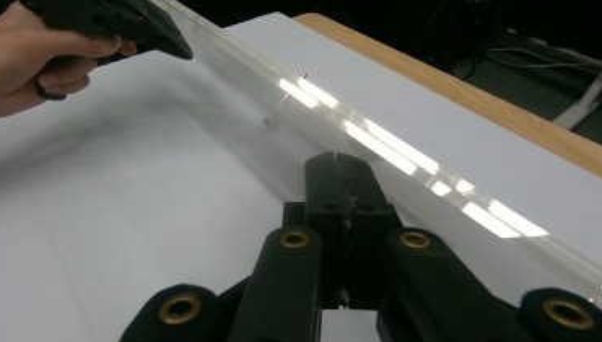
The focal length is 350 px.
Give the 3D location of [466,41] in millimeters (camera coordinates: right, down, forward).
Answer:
(787, -617, 1674)

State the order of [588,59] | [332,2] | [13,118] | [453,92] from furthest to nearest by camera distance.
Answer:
[588,59], [332,2], [453,92], [13,118]

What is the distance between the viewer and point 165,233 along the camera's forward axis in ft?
0.978

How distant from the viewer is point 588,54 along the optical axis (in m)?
1.773

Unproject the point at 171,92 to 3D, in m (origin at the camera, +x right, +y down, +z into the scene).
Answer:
(-0.164, -0.100, 0.446)

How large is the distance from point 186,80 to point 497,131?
388mm

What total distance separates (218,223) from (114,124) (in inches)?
7.70

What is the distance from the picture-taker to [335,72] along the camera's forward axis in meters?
0.487

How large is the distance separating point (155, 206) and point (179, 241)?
49mm

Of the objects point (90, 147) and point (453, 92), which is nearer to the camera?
point (90, 147)

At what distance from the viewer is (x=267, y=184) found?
33.8 cm

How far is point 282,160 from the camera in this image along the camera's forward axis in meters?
0.362

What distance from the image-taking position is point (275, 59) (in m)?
0.511

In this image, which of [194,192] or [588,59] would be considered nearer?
[194,192]

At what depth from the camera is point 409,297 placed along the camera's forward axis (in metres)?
0.060

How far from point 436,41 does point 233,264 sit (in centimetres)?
149.7

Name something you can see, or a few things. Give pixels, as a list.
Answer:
- plate (378, 145)

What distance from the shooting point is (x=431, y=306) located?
0.176 ft
